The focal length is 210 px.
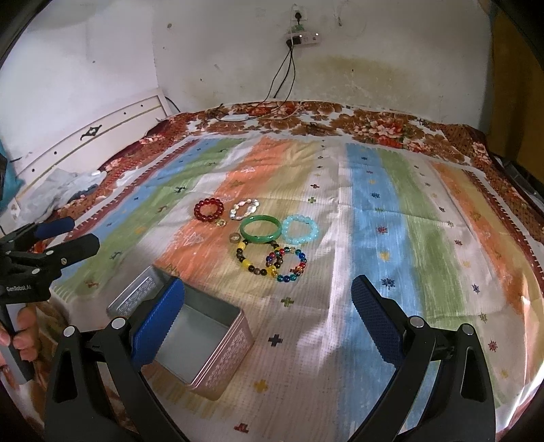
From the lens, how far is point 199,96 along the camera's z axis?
3.613 feet

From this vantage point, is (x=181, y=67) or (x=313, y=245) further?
(x=181, y=67)

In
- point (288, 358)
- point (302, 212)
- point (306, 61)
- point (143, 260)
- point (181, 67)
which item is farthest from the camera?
point (181, 67)

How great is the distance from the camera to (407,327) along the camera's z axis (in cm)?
6.0

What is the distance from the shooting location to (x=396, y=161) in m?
0.577

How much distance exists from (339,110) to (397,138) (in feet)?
1.054

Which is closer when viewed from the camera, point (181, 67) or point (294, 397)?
point (294, 397)

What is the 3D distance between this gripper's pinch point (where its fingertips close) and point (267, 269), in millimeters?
177

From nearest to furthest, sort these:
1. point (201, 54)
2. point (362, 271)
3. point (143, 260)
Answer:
point (362, 271), point (143, 260), point (201, 54)

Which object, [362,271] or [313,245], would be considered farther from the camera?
[313,245]

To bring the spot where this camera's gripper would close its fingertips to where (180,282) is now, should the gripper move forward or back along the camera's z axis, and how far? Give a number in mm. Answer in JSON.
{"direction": "back", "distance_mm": 25}

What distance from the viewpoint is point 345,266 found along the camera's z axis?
297mm

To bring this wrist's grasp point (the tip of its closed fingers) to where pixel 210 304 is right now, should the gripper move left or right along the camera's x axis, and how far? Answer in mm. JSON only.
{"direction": "left", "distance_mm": 67}

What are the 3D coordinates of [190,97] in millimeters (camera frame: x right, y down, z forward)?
(-524, -819, 1114)

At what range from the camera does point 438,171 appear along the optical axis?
21.05 inches

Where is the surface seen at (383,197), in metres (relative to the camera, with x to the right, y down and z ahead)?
(0.255, -0.059, 0.425)

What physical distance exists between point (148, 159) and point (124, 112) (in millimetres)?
537

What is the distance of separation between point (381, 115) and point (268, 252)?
0.951 m

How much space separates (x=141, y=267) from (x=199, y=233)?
0.415 feet

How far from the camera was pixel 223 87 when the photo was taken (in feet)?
3.392

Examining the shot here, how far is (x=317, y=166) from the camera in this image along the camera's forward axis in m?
0.550

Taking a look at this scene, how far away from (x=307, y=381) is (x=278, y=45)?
1258mm

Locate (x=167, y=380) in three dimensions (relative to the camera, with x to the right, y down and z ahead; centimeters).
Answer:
(-11.8, 17.9, 16.4)

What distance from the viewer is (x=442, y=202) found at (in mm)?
407

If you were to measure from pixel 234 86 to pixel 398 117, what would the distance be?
3.004 feet

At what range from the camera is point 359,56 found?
72.7 cm

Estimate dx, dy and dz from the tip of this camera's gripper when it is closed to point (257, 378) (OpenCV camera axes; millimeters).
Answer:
(-15, 126, 46)
